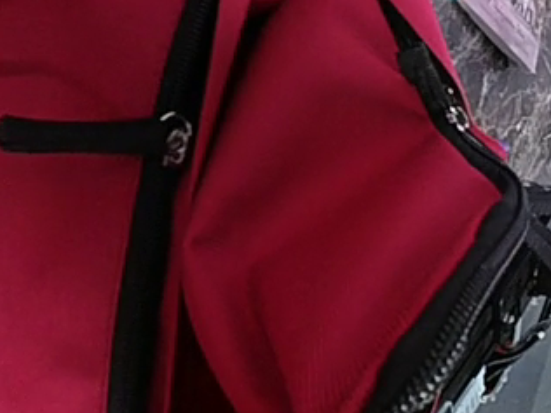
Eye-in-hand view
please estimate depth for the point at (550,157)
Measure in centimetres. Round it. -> Approximately 60 cm
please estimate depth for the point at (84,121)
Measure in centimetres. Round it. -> Approximately 16 cm
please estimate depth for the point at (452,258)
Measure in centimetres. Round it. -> Approximately 12 cm
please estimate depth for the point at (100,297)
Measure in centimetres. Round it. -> Approximately 18 cm
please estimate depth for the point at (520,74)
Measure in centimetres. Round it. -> Approximately 50 cm
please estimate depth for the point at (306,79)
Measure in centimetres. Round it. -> Approximately 18 cm
